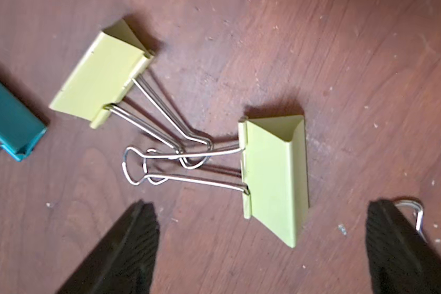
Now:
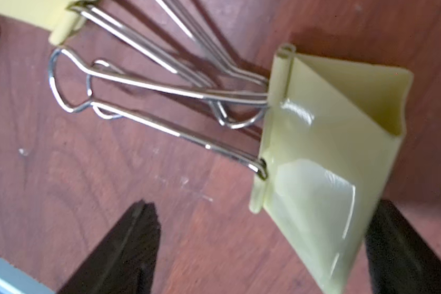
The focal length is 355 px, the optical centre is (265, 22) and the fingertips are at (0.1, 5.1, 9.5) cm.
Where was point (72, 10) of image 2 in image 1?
[105, 108]
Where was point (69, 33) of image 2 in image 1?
[102, 121]
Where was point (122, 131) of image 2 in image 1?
[122, 180]
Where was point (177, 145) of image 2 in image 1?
[158, 185]
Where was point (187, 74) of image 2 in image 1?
[166, 140]
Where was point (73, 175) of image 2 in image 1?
[84, 218]
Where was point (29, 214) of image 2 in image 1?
[44, 257]
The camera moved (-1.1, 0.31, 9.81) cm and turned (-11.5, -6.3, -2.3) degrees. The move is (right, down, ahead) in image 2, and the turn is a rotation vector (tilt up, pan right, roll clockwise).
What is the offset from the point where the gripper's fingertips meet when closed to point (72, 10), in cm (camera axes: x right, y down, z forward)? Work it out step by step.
Match in image 1: (105, 108)
Lens distortion: small
Corrected for the turn = (105, 108) rotated by (11.5, 6.3, 2.3) degrees = (152, 28)
Shift in x = 152 - 72 = 80 px
Pixels from centre = 152 - 265 = -113 px
Depth = (focal length · move right - pixels from centre · move ahead) / shift = (355 · (-1.1) - (-113) · 9.81) / 80 = (-390.5 - (-1108.53)) / 80 = 718.03 / 80 = 9.0 cm
Right of the camera = (x - centre x) · depth / focal length = (72 - 265) · 9.0 / 355 = -4.9 cm
Down from the camera = (y - centre y) · depth / focal length = (10 - 22) · 9.0 / 355 = -0.3 cm
Offset = (right, down, depth) - fingertips = (-4.9, -0.3, 9.0) - (0.1, 5.1, 9.5) = (-5.0, -5.4, -0.5) cm
Between the fingers? no
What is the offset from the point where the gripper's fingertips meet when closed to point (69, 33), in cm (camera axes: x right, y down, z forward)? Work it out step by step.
Match in image 1: (102, 121)
Lens distortion: small
Corrected for the turn = (102, 121) rotated by (11.5, 6.3, 2.3) degrees = (149, 39)
Shift in x = 149 - 69 = 80 px
Pixels from centre = 149 - 265 = -116 px
Depth = (focal length · move right - pixels from centre · move ahead) / shift = (355 · (-1.1) - (-116) · 9.81) / 80 = (-390.5 - (-1137.96)) / 80 = 747.46 / 80 = 9.3 cm
Right of the camera = (x - centre x) · depth / focal length = (69 - 265) · 9.3 / 355 = -5.1 cm
Down from the camera = (y - centre y) · depth / focal length = (33 - 22) · 9.3 / 355 = 0.3 cm
Offset = (right, down, depth) - fingertips = (-5.1, 0.3, 9.3) - (0.1, 5.1, 9.5) = (-5.2, -4.8, -0.2) cm
Between the fingers? no
